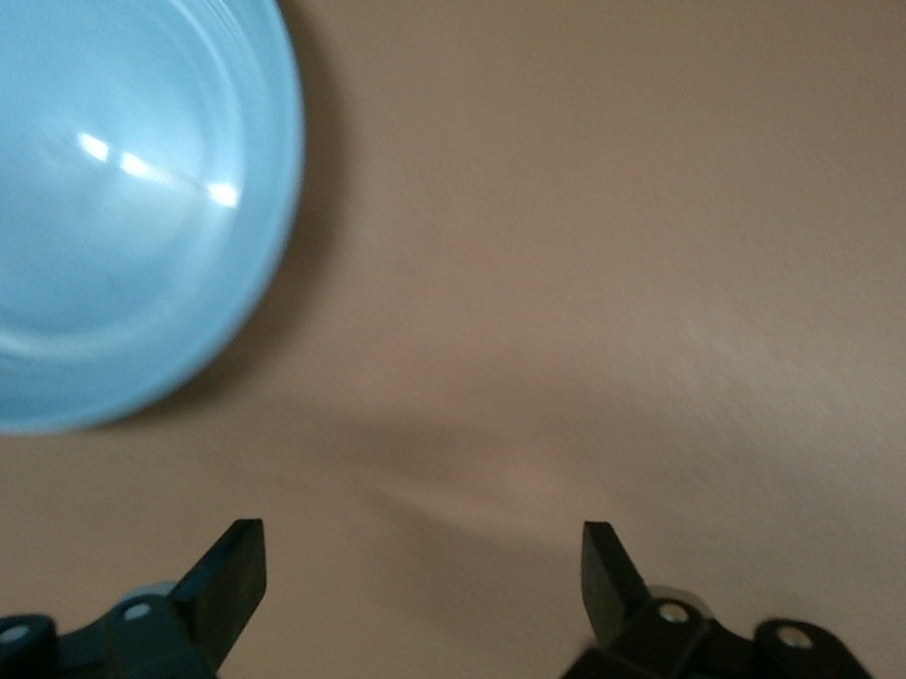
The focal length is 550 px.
Prompt: Please report the up or down distance, in the wrist camera image, between the gripper's pointing line and the blue plate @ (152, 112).
A: up by 0.14 metres
B: down by 0.14 metres
Response: A

Prompt: What is the lateral distance, with direction, from the gripper tips to the blue plate?
A: right by 0.10 metres
B: left by 0.10 metres
Response: B

Prompt: 0.06 metres forward along the gripper axis — would that still leave it short of the blue plate?
A: No
B: Yes
Response: A

